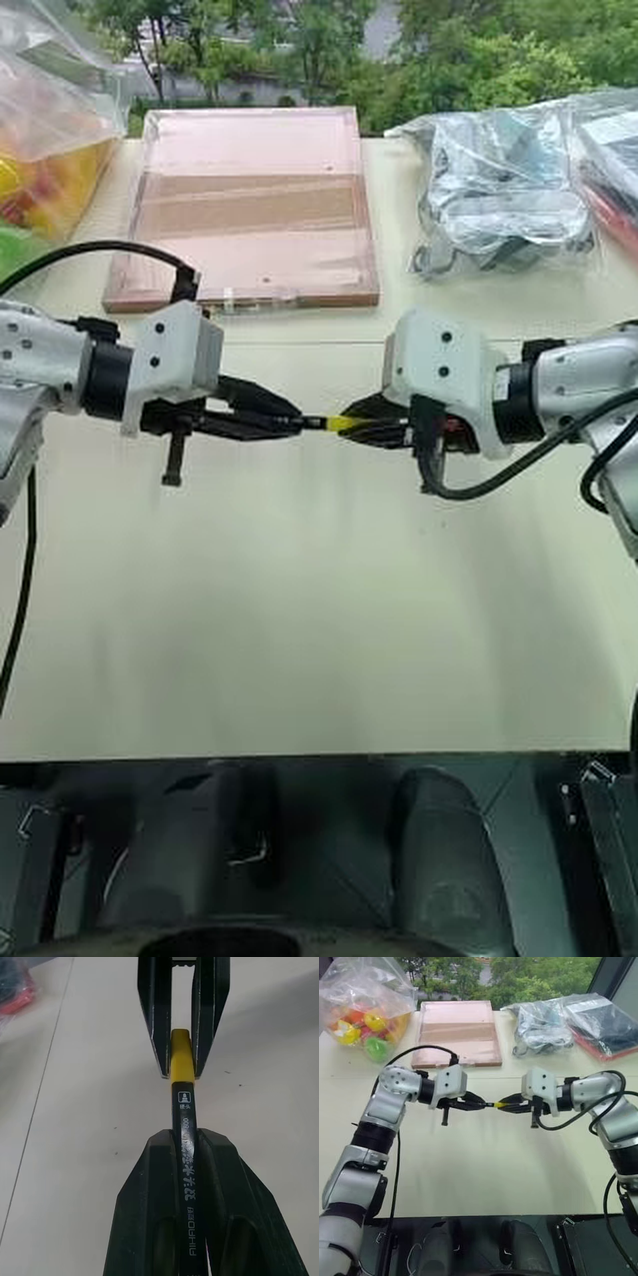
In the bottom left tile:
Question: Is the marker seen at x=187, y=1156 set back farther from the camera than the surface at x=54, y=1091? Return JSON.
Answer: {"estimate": false}

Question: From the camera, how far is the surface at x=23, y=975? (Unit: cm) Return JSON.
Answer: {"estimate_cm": 46.5}

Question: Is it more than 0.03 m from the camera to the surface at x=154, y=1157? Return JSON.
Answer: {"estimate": true}

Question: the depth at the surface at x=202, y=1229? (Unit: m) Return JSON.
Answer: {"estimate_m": 0.074}

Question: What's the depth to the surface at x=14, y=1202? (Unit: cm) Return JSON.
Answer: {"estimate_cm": 23.3}

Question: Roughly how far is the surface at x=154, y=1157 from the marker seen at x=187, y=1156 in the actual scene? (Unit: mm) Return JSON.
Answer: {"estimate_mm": 16}

